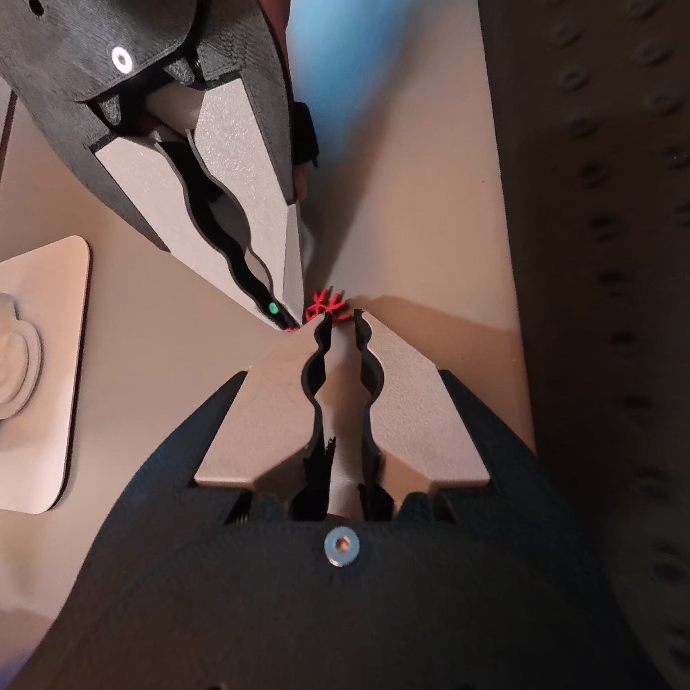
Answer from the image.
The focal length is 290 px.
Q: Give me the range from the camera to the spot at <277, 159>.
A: ~10.8 cm.
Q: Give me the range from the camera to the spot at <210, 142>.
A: ~10.5 cm.
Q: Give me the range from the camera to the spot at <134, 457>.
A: ~19.5 cm.
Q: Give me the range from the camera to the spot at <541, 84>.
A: ~12.3 cm.
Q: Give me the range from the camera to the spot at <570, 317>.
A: ~10.7 cm.
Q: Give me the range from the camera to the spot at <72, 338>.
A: ~23.4 cm.
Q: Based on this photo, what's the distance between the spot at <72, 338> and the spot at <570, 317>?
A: ~32.9 cm.
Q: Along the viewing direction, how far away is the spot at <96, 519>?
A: ~19.8 cm.
